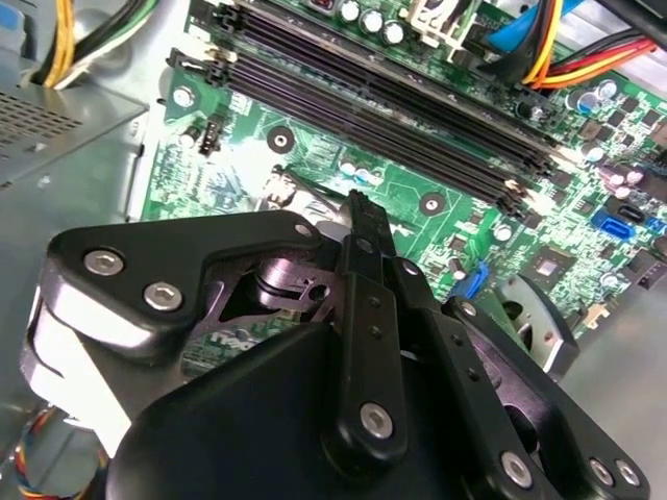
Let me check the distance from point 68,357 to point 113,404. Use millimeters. I'd say 15 mm.
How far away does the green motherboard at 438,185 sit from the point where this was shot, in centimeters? Roughly 18.9 cm.
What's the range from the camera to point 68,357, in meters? About 0.071 m.
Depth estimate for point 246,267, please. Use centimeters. Maybe 10.1 cm.
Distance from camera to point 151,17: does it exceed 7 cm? Yes
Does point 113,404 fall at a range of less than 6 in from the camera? Yes
